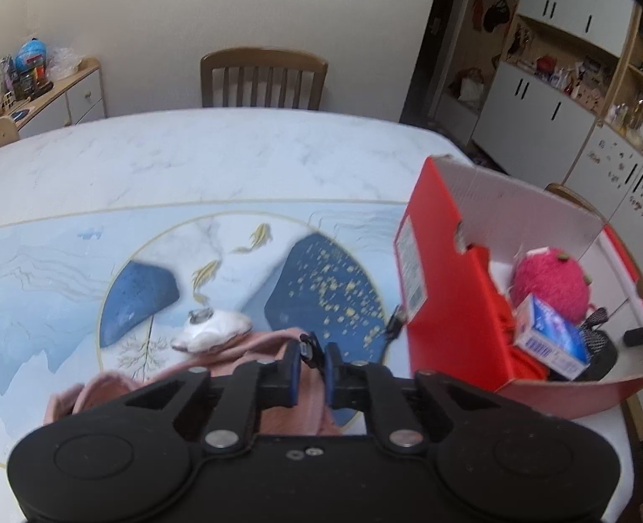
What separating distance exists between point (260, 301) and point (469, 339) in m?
0.165

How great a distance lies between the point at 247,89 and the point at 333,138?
29.59 inches

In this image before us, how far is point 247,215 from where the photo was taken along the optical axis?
0.325m

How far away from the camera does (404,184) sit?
423 millimetres

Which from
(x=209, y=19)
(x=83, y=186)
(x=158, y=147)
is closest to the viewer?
(x=83, y=186)

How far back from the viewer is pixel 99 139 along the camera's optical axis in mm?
410

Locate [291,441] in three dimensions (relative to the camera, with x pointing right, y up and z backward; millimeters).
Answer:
(-6, -38, -59)

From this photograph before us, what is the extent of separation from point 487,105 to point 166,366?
2.711 metres

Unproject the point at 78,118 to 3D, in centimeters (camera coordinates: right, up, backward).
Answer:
(-79.4, 48.3, -72.2)

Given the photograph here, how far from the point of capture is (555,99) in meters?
1.414

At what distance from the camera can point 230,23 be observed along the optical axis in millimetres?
843

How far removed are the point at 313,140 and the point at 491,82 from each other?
241.0 cm

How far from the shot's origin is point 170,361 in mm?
204

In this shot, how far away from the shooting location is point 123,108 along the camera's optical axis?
95.4cm

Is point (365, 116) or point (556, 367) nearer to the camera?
point (556, 367)

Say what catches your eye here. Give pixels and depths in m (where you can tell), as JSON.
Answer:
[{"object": "small dark clip", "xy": [308, 351]}, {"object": "pink cloth", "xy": [254, 350]}, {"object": "white pouch", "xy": [215, 328], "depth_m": 0.192}, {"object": "table", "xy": [195, 156], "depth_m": 0.394}]

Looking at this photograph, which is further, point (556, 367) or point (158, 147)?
point (158, 147)

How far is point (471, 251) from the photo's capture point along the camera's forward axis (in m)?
0.173
